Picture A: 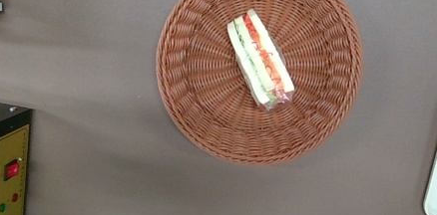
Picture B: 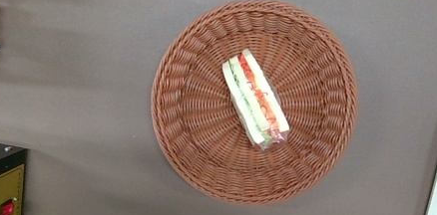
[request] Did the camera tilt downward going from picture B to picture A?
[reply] Yes
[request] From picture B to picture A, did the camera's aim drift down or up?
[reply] Down
